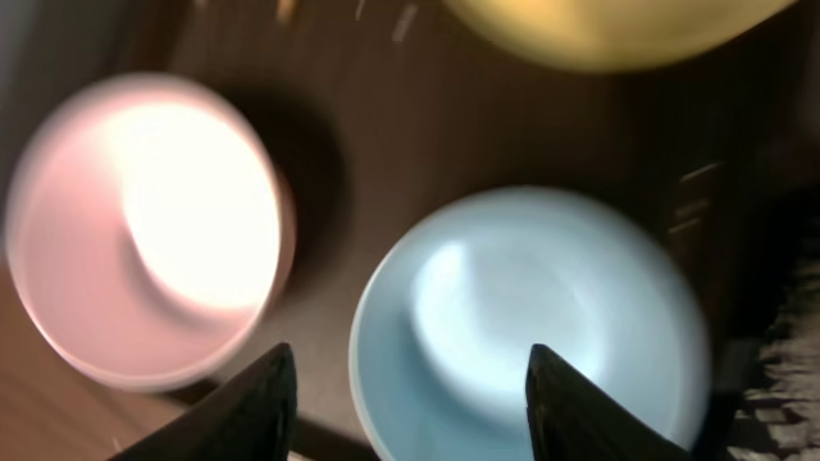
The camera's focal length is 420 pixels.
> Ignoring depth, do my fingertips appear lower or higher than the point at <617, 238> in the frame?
lower
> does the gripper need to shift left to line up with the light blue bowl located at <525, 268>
no
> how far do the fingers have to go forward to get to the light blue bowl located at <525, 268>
98 mm
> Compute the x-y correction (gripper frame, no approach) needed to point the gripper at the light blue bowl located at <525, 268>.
right by 55 mm, down by 27 mm
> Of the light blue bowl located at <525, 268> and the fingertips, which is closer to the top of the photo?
the light blue bowl located at <525, 268>
